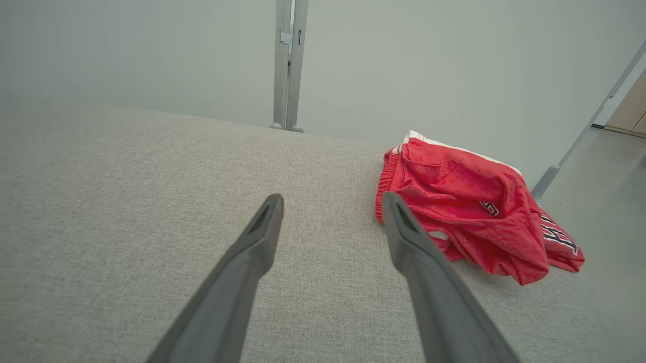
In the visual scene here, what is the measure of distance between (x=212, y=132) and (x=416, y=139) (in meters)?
0.29

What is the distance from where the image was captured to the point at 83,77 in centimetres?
65.7

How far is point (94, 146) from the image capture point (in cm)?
29.3

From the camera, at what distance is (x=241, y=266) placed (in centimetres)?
7.3

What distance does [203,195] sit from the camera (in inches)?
9.97

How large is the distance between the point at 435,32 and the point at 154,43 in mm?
727

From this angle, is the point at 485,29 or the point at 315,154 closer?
the point at 315,154

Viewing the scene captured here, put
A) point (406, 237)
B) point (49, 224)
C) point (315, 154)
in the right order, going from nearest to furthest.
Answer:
point (406, 237) → point (49, 224) → point (315, 154)

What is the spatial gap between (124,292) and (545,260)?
31.5cm

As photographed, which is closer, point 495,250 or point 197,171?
point 495,250

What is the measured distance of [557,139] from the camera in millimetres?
809

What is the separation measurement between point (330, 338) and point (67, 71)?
94.8 centimetres

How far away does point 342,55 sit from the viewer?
65.7 centimetres

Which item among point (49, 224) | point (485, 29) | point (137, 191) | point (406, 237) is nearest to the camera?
point (406, 237)

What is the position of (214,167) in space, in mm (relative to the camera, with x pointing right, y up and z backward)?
(-129, 18, -296)

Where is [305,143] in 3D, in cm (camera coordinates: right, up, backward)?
(-2.7, 6.2, -39.9)

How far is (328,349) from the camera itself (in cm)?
16.6

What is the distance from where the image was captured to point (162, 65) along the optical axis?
654 millimetres

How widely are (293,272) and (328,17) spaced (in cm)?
63.0

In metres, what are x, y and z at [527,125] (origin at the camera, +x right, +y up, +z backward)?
(0.655, 0.183, -0.776)

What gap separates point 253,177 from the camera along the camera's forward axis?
0.29 m

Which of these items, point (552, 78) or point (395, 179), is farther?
point (552, 78)

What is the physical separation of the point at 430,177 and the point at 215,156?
25.4 centimetres
